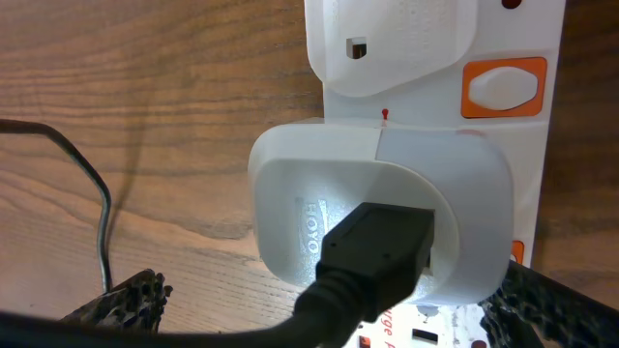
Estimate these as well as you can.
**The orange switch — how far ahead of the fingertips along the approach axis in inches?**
0.6

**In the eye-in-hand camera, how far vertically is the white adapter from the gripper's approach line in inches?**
up by 1.4

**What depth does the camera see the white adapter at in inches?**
3.2

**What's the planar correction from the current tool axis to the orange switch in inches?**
right by 2.1 and up by 2.3

